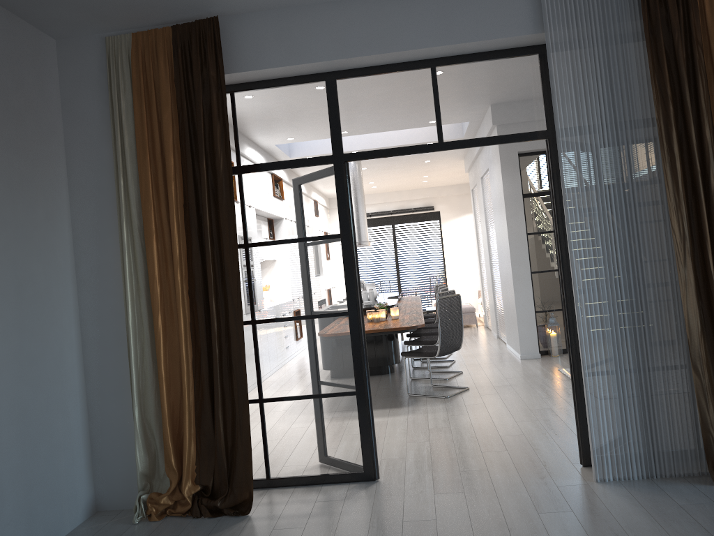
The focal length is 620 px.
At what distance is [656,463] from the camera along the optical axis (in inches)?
142

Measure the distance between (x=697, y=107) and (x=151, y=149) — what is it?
3310 millimetres

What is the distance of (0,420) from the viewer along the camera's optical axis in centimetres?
318

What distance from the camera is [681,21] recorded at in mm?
3604

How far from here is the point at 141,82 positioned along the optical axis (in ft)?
12.9

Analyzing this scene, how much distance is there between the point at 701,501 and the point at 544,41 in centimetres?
280

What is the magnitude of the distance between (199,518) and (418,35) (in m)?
3.21

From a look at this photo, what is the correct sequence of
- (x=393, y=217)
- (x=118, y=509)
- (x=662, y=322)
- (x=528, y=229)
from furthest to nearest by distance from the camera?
(x=393, y=217)
(x=528, y=229)
(x=118, y=509)
(x=662, y=322)

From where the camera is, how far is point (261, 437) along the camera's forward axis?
13.5ft

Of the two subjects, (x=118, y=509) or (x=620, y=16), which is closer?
(x=620, y=16)

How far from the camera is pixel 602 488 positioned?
3.54 m

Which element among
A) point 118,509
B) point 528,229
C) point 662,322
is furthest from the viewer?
point 528,229

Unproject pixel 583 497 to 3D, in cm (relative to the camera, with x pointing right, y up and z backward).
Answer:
(125, -136, -343)

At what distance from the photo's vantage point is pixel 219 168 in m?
3.80

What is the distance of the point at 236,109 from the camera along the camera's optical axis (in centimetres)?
416

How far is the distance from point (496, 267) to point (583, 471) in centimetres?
612

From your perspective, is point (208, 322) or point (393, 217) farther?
point (393, 217)

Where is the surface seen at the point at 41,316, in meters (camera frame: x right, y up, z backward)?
(-1.84, -0.38, -3.61)

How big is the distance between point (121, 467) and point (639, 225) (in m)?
3.54

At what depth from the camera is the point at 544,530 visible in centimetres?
307

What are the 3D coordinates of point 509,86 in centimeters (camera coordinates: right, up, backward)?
(99, 107, -400)

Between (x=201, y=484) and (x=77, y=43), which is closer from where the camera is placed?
(x=201, y=484)

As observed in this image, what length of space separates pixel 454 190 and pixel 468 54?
1254 centimetres
